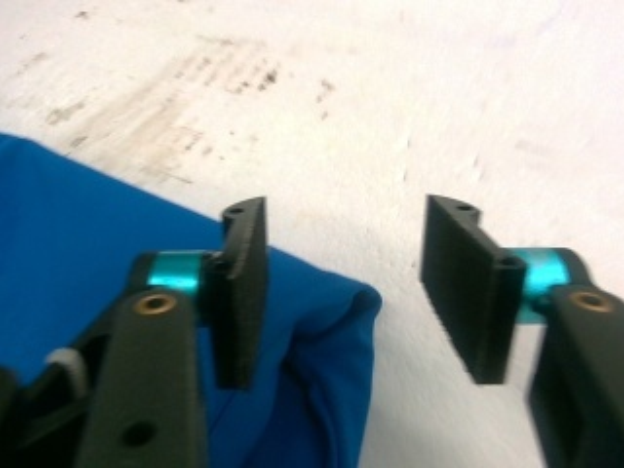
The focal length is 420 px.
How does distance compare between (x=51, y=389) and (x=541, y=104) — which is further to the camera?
(x=541, y=104)

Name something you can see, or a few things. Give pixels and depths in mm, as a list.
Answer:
- cloth (18, 234): 173 mm
- mat (84, 246): 164 mm

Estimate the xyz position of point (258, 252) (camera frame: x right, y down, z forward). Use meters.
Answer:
(-0.012, 0.004, 0.096)

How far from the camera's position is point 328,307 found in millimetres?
117

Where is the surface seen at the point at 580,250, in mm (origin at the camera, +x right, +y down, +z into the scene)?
(89, 6, 142)

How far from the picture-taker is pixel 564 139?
0.559 feet

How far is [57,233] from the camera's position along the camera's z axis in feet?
0.556

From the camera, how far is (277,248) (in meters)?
0.146

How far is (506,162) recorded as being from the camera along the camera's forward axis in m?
0.168

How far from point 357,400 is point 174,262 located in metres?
0.057

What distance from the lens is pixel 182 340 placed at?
6.2 centimetres

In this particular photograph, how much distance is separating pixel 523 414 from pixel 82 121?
0.238 metres

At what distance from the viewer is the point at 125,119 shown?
0.219 meters

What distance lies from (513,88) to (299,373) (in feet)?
0.522

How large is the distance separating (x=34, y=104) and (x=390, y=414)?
0.255 metres

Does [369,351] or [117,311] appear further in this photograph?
[369,351]

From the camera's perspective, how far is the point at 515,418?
117 mm

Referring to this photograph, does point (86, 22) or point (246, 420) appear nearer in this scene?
point (246, 420)
